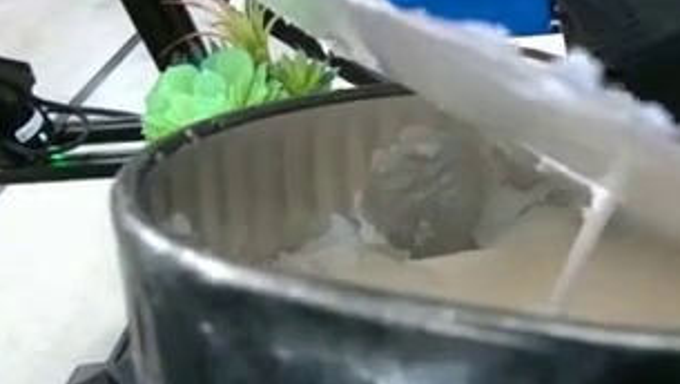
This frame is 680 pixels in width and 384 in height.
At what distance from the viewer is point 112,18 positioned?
127.30 inches

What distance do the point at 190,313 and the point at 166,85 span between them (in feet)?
1.560

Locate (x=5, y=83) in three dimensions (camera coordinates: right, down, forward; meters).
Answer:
(-0.311, -0.103, 0.742)

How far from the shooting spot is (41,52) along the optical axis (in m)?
3.165

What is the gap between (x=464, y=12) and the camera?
6.989 feet

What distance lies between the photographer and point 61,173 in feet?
2.576

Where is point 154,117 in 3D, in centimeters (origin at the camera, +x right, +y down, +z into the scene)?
(-11.8, -4.9, 49.8)

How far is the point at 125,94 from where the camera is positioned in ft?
9.072

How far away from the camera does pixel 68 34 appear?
323.0 centimetres

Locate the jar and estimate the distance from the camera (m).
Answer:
(415, 336), 0.043 m

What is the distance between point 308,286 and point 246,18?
0.502m

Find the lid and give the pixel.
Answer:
[484, 70]

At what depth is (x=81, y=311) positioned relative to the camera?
77.55 inches

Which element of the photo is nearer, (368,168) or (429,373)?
(429,373)

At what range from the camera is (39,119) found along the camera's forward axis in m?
0.793

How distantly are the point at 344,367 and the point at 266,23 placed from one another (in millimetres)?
516

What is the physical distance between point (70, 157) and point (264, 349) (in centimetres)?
78.3

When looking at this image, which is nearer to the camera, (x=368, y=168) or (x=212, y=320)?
(x=212, y=320)
